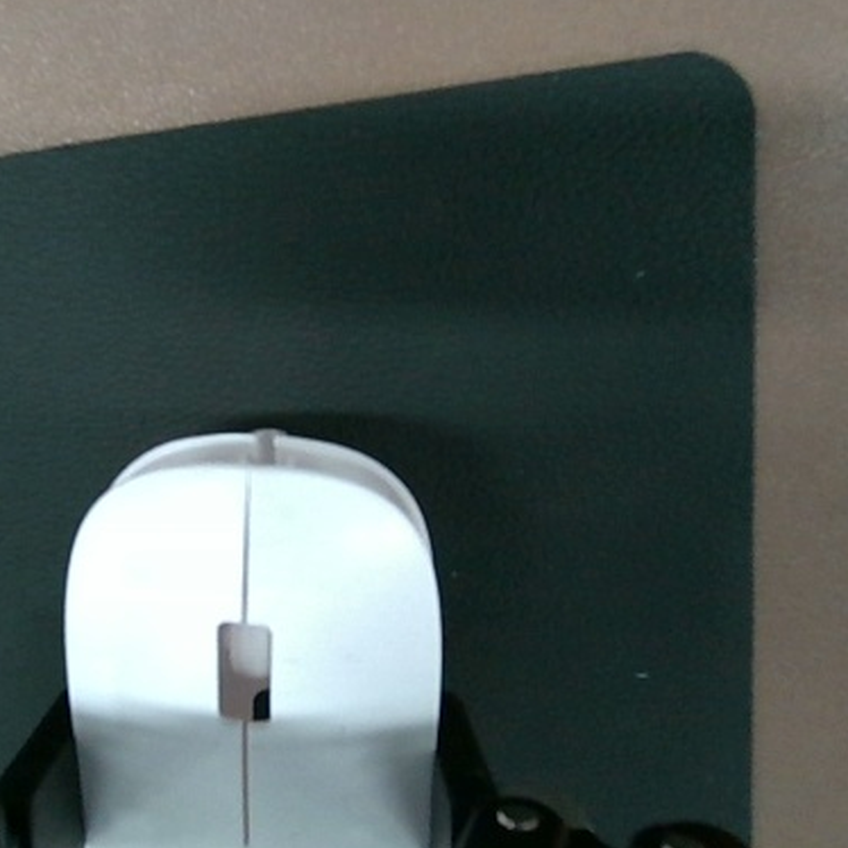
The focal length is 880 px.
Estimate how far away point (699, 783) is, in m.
0.166
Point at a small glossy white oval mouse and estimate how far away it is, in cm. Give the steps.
Location: (252, 617)
Opposite edges: (71, 699), (438, 699)
Apparent span = 438 - 71 = 367 px
Real span ≈ 5.4 cm
Distance from the camera = focal length · real span / apparent span = 880 · 5.4 / 367 = 12.9 cm
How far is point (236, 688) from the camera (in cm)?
12.5
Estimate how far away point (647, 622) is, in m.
0.157
